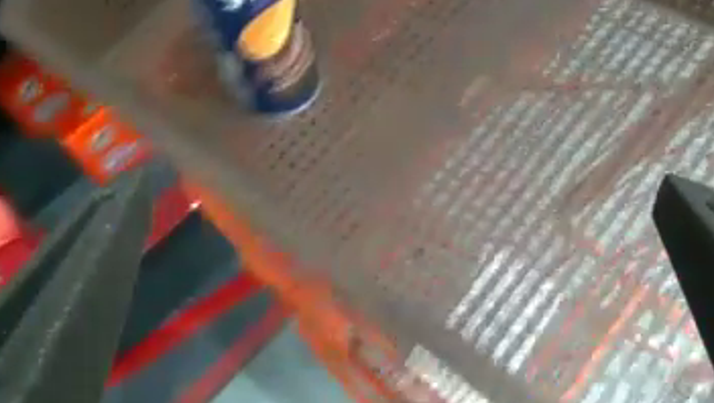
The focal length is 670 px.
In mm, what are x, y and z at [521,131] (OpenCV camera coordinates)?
(114, -49, 461)

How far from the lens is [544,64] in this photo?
47.9cm

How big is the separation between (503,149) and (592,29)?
119 mm

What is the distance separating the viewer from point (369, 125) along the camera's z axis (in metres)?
0.476

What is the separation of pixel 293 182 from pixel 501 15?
20.1cm

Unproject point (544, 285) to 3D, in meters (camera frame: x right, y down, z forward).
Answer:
(0.118, 0.053, 0.418)

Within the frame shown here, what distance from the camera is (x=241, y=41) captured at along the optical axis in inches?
16.25

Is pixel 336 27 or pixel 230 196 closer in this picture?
pixel 230 196

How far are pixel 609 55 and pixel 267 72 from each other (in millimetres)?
243

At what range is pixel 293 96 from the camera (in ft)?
1.561

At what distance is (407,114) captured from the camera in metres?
0.475

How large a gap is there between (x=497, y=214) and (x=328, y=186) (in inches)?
4.56

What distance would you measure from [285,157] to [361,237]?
0.082 meters

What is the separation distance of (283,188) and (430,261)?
11.3 centimetres

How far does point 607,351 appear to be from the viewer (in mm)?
398

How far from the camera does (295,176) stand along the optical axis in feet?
1.526

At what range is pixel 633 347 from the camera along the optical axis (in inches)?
15.61

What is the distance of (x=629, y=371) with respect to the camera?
15.42 inches

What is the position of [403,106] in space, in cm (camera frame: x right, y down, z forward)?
(3.4, -6.8, 47.9)
